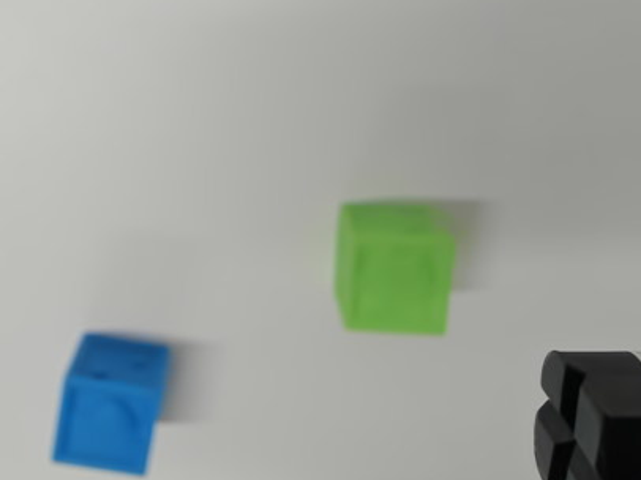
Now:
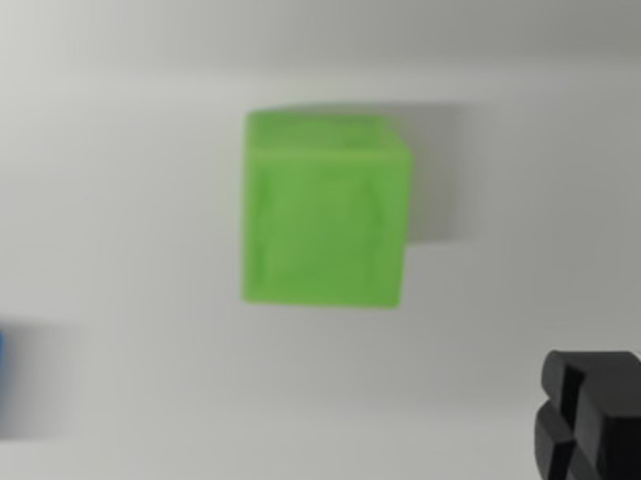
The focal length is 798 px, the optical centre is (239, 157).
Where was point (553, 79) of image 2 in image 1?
[543, 186]
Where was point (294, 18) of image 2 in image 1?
[375, 145]
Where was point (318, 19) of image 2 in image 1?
[390, 146]
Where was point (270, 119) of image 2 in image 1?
[359, 210]
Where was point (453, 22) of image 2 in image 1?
[478, 150]
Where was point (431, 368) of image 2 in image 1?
[462, 376]
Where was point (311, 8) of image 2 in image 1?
[386, 139]
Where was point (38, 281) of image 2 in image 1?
[199, 313]
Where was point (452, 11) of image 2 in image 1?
[477, 143]
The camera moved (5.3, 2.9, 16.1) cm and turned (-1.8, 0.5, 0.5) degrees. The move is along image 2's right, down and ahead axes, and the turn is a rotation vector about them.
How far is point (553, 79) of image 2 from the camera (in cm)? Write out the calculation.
Match in image 1: (543, 186)
Lens distortion: small
Without the rotation = (543, 186) rotated by (1.8, -0.5, -0.5) degrees = (535, 158)
Parallax in y = 158 - 79 = 79 px
Pixels from centre = 158 - 157 = 1 px
Depth = (focal length * move down - pixels from centre * move ahead) / parallax = (798 * 2.9 - 1 * 16.1) / 79 = (2314.2 - 16.1) / 79 = 2298.1 / 79 = 29.1 cm
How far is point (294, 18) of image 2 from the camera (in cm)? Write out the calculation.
Match in image 1: (375, 145)
Lens distortion: small
Without the rotation = (375, 145) rotated by (1.8, -0.5, -0.5) degrees = (368, 119)
Parallax in y = 119 - 18 = 101 px
Pixels from centre = 119 - 157 = -38 px
Depth = (focal length * move down - pixels from centre * move ahead) / parallax = (798 * 2.9 - (-38) * 16.1) / 101 = (2314.2 - (-611.8)) / 101 = 2926 / 101 = 29.0 cm
